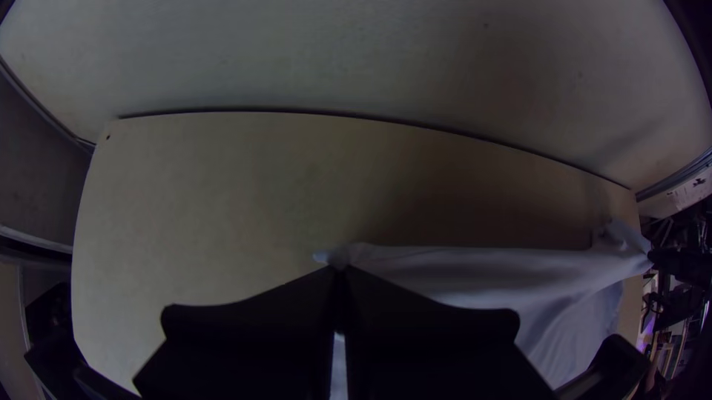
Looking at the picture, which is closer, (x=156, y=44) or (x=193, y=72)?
(x=156, y=44)

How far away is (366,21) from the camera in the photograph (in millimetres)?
170

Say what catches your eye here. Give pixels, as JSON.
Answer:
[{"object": "t-shirt", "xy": [475, 275]}]

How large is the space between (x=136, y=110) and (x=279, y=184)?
252mm

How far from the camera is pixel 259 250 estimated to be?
221 millimetres

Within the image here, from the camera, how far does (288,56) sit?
0.687 ft

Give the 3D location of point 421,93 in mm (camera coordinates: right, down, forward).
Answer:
(88, -118, 249)

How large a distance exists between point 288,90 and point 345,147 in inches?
3.50

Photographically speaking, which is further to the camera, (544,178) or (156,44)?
(544,178)

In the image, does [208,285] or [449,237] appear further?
[449,237]

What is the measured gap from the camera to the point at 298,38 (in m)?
0.19

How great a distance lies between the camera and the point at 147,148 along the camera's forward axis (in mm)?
235

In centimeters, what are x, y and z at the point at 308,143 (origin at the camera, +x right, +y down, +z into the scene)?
(-3.2, -6.2, 25.8)

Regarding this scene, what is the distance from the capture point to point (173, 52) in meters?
0.18

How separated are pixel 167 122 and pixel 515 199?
17.66 inches

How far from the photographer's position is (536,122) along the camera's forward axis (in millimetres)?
254

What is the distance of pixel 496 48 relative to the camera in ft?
0.56

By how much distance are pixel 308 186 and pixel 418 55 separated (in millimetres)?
164
